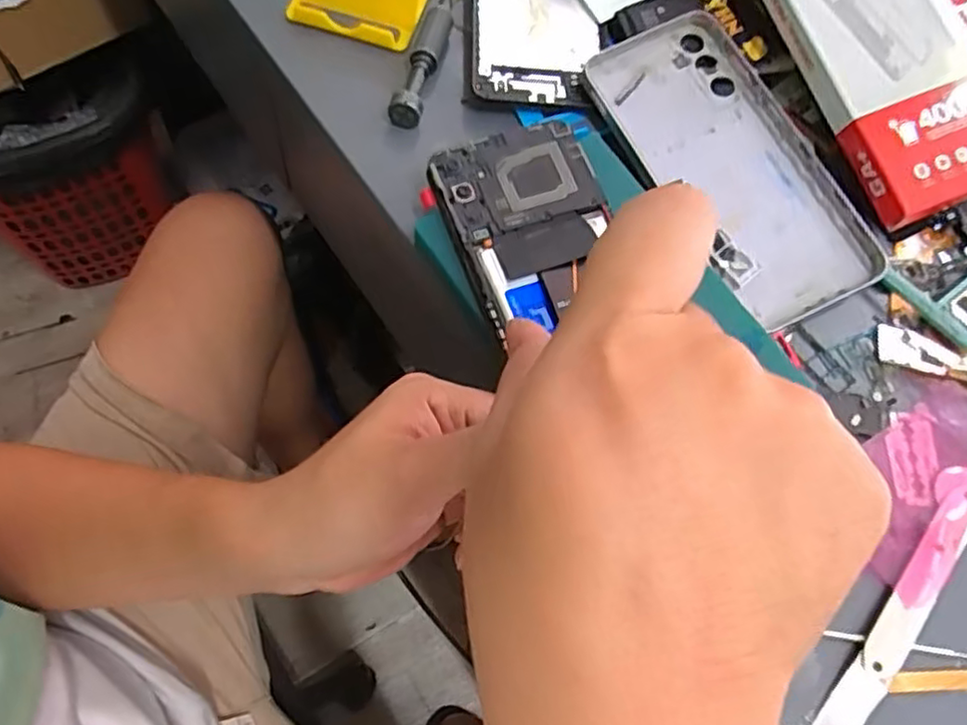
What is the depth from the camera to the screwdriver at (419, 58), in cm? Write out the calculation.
Edges: (443, 2), (400, 128)
Physical size across the line of sight: about 7.1 cm
Size in the image = sqrt((443 - 400)^2 + (128 - 2)^2) = 133 px
Focal length: about 660 px
Depth = focal length * physical size / size in the image = 660 * 7.1 / 133 = 35.2 cm
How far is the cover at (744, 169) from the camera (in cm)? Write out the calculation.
Edges: (634, 37), (837, 302)
Physical size across the line of sight: about 16.4 cm
Size in the image = sqrt((837 - 634)^2 + (302 - 37)^2) = 334 px
Depth = focal length * physical size / size in the image = 660 * 16.4 / 334 = 32.4 cm
